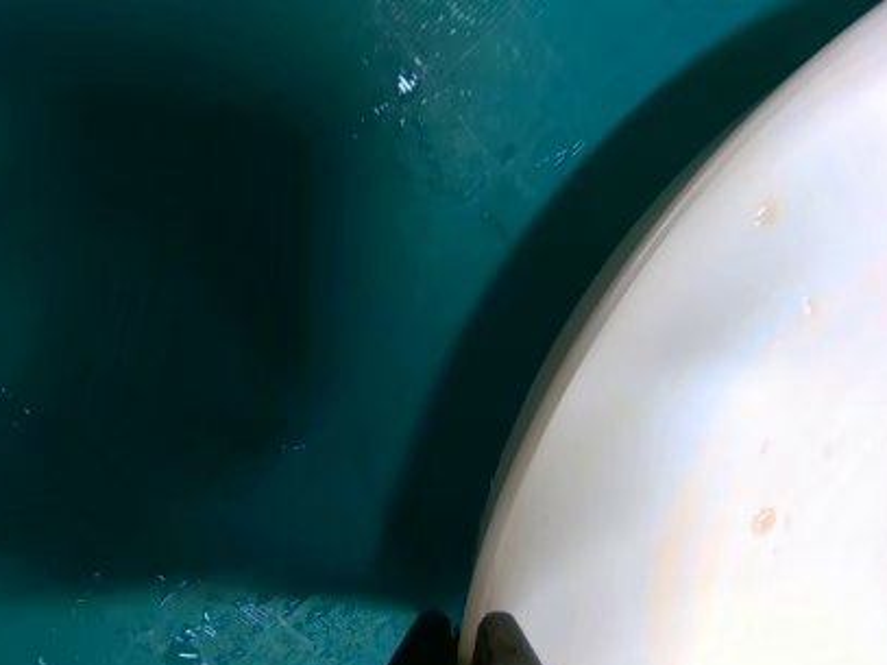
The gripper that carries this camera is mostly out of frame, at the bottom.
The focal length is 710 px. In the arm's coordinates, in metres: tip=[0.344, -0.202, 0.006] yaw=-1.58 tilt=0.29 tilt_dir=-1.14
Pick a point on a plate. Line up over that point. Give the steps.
Plate: pixel (855, 437)
Going straight down, the gripper lands at: (442, 600)
Error right in the image ~ 0.064 m
Error up in the image ~ 0.023 m
Image right, in the arm's axes = (cos(yaw), sin(yaw)) = (cos(-1.58), sin(-1.58)) = (-0.009, -1.000)
Image up, in the arm's axes = (-sin(yaw), cos(yaw)) = (1.000, -0.009)
Move = error right * image right + error up * image up = 0.064 * (-0.009, -1.000) + 0.023 * (1.000, -0.009) = (0.022, -0.064) m
New position = tip + move = (0.344, -0.202) + (0.022, -0.064) = (0.366, -0.266) m
Distance to move = sqrt(0.022**2 + (-0.064)**2) = 0.068 m
Lined up to begin with (within 0.02 m)? 0.068 >= 0.02, so no
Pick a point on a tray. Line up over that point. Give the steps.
Tray: pixel (92, 328)
Going straight down, the gripper lands at: (442, 600)
Error right in the image ~ -0.041 m
Error up in the image ~ 0.044 m
Image right, in the arm's axes = (cos(yaw), sin(yaw)) = (cos(-1.58), sin(-1.58)) = (-0.009, -1.000)
Image up, in the arm's axes = (-sin(yaw), cos(yaw)) = (1.000, -0.009)
Move = error right * image right + error up * image up = -0.041 * (-0.009, -1.000) + 0.044 * (1.000, -0.009) = (0.044, 0.041) m
New position = tip + move = (0.344, -0.202) + (0.044, 0.041) = (0.388, -0.161) m
Distance to move = sqrt(0.044**2 + 0.041**2) = 0.060 m
Lined up to begin with (within 0.02 m)? 0.060 >= 0.02, so no
